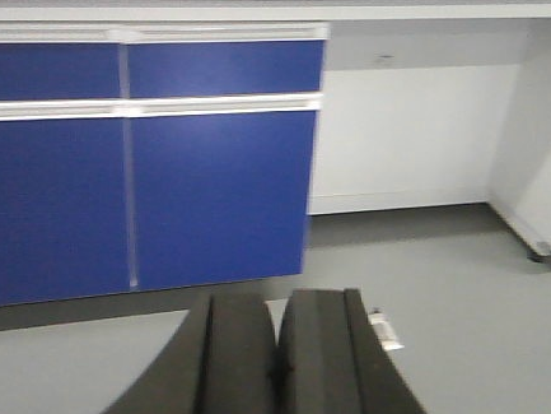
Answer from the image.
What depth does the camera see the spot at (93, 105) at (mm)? Somewhere near 1182 mm.
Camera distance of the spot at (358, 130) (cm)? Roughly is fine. 175 cm.
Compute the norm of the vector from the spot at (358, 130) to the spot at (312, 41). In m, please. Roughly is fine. 0.58 m
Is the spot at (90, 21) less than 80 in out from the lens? yes
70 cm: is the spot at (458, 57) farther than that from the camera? yes
